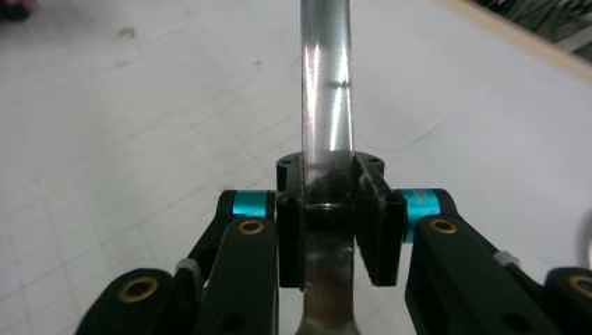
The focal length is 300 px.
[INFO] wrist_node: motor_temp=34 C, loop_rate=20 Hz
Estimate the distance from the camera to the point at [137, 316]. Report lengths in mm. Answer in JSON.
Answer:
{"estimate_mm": 48}
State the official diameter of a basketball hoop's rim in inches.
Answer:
18 inches
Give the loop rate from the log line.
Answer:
20 Hz
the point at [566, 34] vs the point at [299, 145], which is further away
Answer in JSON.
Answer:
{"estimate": "point at [566, 34]"}
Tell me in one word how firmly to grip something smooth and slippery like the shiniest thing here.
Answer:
Firmly
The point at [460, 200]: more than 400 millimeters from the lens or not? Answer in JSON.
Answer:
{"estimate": false}
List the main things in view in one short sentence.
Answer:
There is a shiny metal strip, a black gripper with teal parts, and a white surface with faint grid lines.
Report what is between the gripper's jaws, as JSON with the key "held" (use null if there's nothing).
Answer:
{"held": "shiny metal strip"}
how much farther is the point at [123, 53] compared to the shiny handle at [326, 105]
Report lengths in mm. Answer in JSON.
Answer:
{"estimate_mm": 220}
